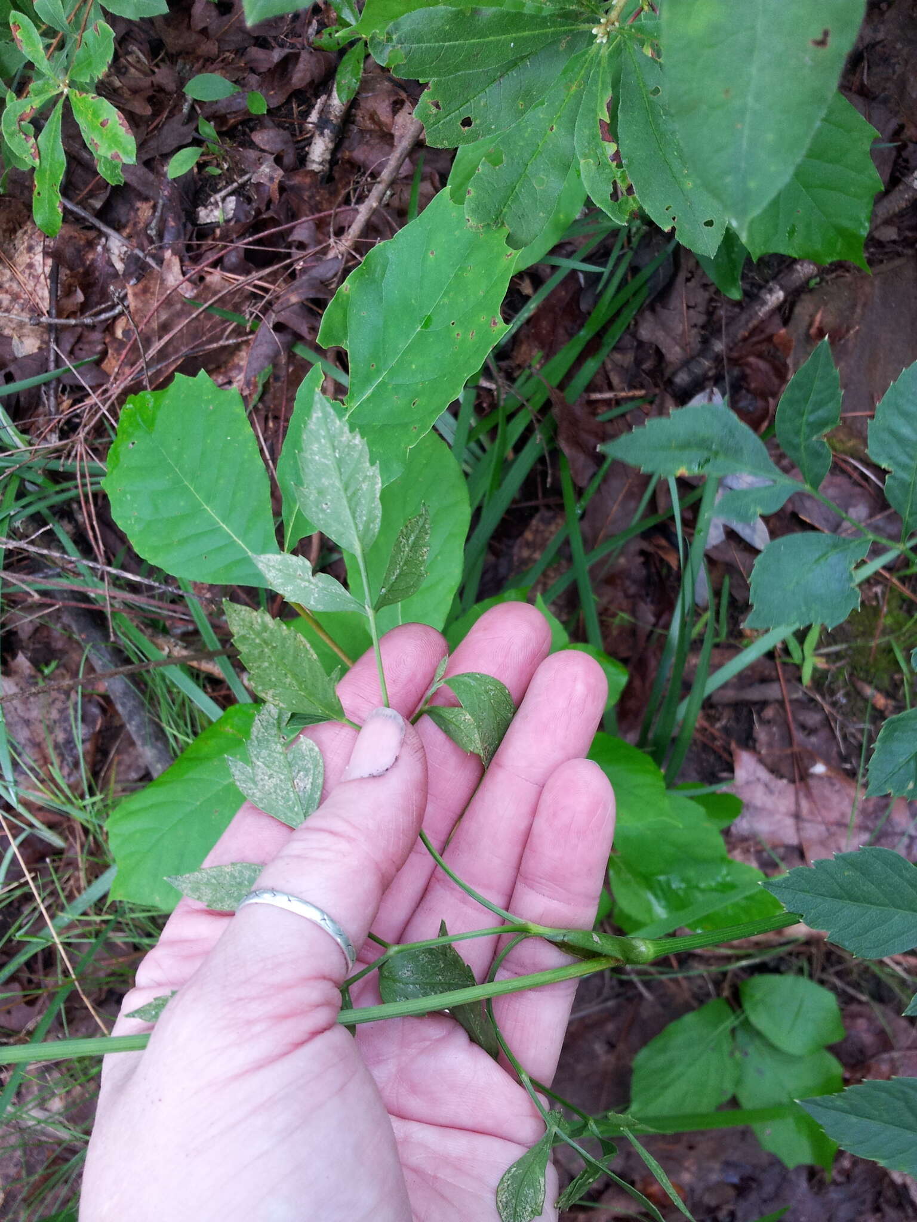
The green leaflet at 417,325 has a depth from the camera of 23 centimeters.
